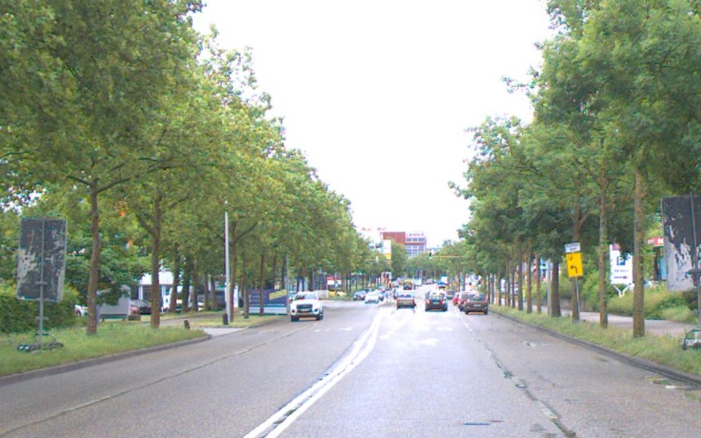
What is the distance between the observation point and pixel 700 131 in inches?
990

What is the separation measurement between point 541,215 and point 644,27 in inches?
1442

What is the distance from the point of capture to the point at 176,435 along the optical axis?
587 inches

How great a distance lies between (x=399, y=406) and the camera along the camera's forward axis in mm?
18212

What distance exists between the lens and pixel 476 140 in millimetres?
54261

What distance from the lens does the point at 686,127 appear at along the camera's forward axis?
25.8 metres

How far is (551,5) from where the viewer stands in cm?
3747

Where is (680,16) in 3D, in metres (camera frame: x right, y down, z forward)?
(6.01, -3.52, 24.25)

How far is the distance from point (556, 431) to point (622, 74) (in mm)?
12830

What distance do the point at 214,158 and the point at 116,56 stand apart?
21428 mm

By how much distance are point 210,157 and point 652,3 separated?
902 inches

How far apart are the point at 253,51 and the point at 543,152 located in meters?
12.1

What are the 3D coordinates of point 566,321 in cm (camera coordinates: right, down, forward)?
(898, 403, 5518)

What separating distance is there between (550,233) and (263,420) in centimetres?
4644

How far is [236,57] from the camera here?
53841mm

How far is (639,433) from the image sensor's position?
48.3 ft

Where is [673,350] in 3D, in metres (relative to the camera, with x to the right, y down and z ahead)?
(7.18, 2.78, 29.34)

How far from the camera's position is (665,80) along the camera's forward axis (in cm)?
2456
